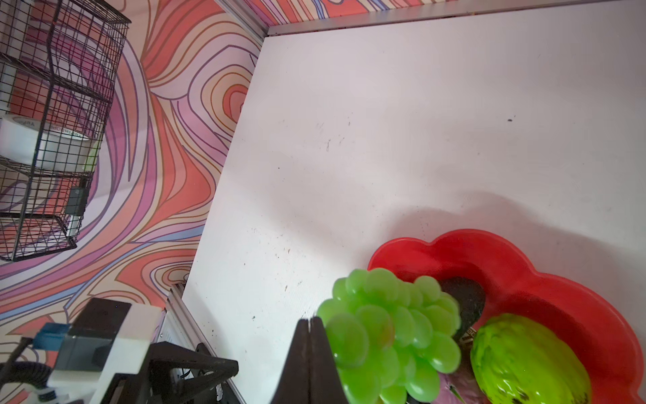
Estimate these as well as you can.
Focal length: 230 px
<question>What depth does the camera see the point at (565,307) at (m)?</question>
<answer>0.20</answer>
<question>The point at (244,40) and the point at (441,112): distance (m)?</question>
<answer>0.55</answer>
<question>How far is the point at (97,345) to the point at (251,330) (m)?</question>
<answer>0.36</answer>
